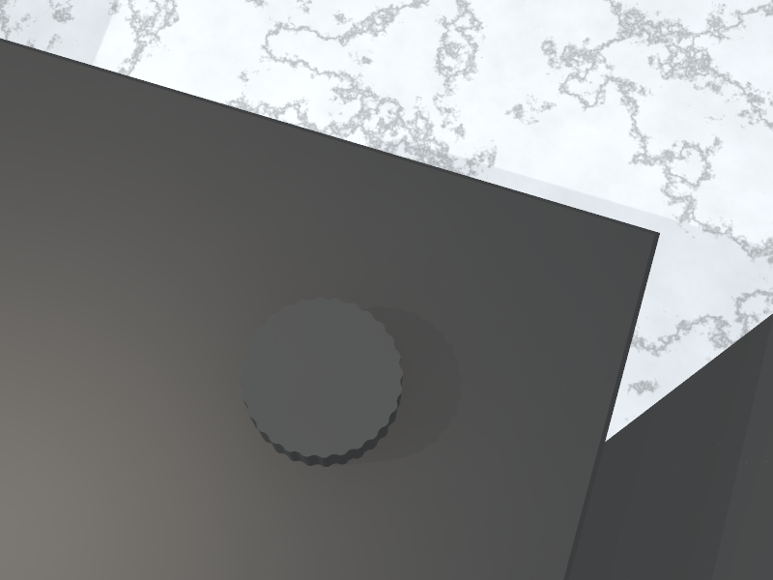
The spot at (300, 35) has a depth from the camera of 132.1 cm.
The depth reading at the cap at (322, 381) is 41.6 cm.
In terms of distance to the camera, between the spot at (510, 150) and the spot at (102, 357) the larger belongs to the spot at (510, 150).
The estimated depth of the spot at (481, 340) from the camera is 44.5 cm.
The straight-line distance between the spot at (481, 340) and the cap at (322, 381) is 6.4 cm.
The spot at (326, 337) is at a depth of 42.0 cm.
